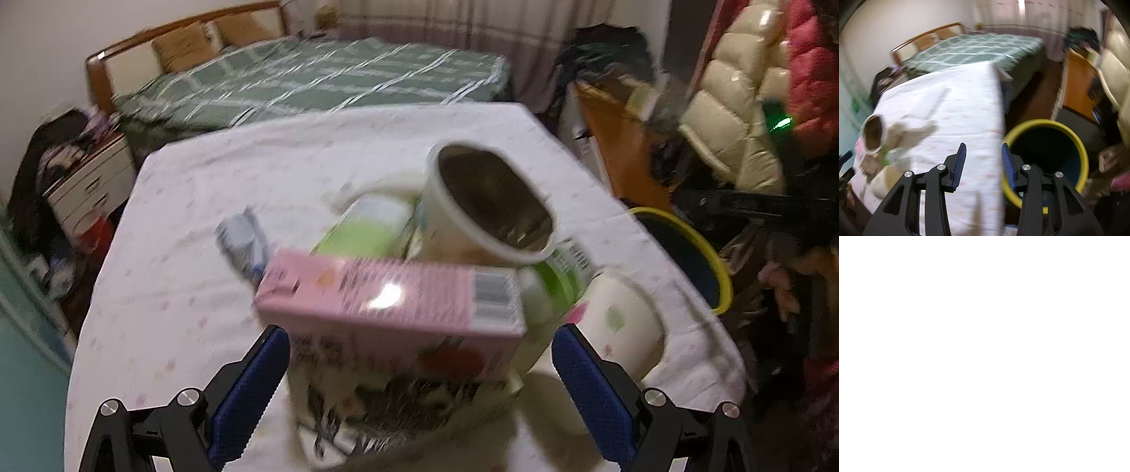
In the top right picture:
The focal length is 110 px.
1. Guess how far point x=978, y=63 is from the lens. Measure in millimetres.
~381mm
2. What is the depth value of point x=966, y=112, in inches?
~10.3in
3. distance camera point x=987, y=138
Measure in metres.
~0.209m
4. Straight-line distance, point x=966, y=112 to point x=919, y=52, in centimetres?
~224.6cm
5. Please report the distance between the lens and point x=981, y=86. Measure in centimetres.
~31.1cm
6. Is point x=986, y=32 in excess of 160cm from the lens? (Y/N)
Y
